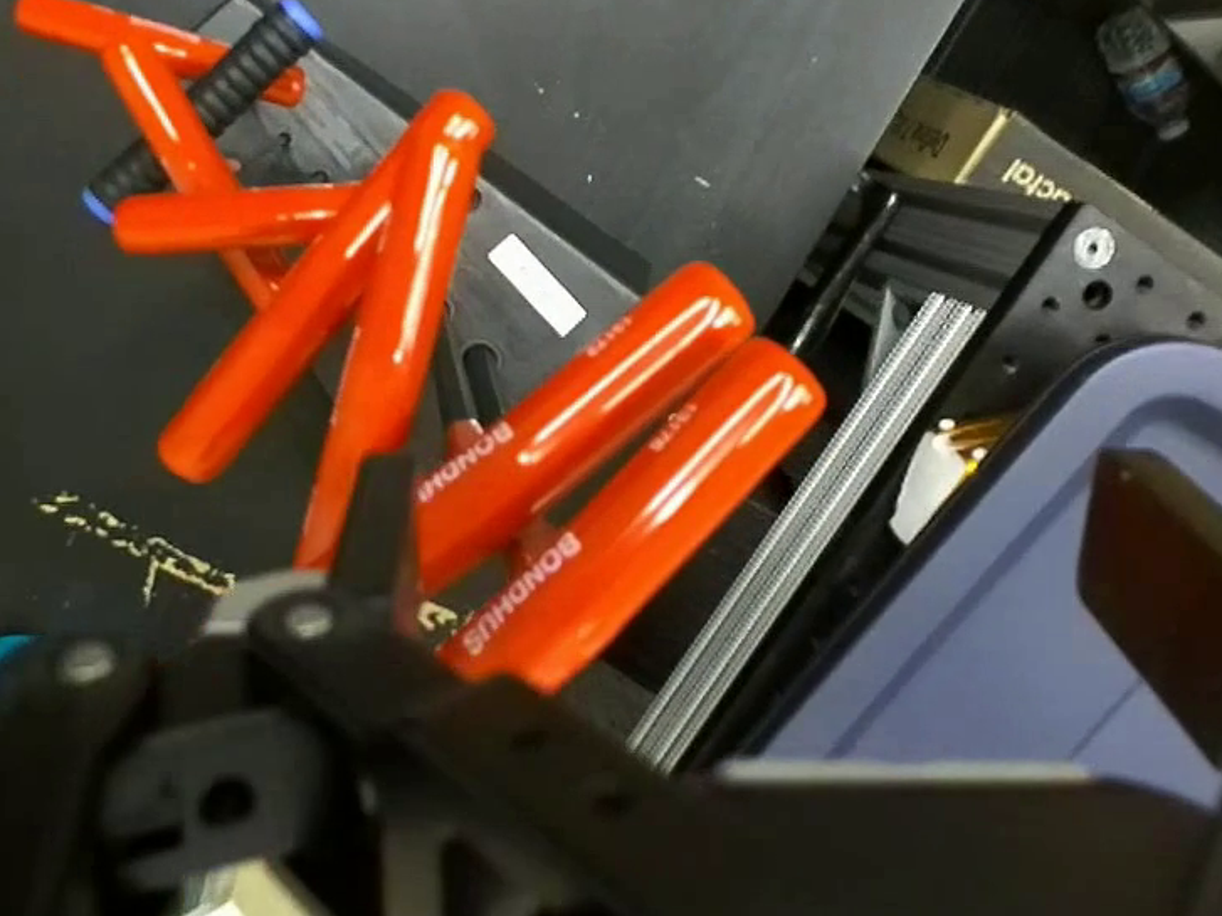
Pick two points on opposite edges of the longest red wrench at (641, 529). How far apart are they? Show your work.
Actual size ≈ 1.9 cm
Edge pixels: (602, 490), (680, 567)
Size in the image = √((680 − 602)² + (567 − 490)²) = 110 px
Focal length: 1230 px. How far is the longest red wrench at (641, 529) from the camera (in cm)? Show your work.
Depth = focal length × actual size / size in the image = 1230 × 1.9 / 110 = 21.2 cm
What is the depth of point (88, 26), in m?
0.320
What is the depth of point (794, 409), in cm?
21.8
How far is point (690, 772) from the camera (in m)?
0.468
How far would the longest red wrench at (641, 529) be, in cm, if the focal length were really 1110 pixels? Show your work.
Depth = focal length × actual size / size in the image = 1110 × 1.9 / 110 = 19.2 cm
